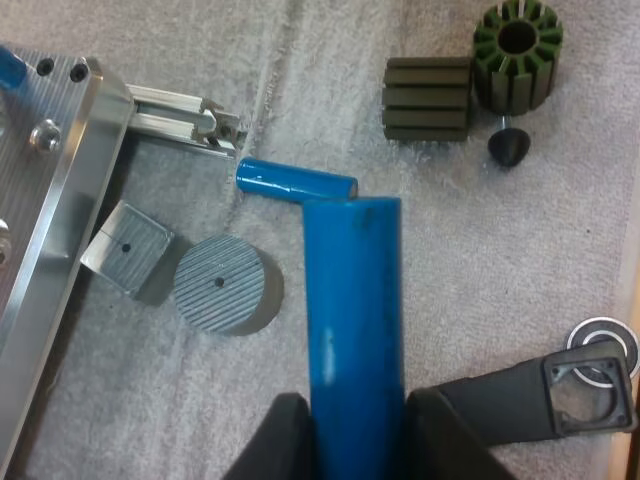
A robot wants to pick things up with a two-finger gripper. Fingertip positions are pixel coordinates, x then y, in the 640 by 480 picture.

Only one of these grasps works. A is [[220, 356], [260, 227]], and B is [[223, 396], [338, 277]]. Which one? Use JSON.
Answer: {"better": "A", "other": "slips"}

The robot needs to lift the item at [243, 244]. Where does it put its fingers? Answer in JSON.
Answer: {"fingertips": [[210, 353], [260, 228]]}

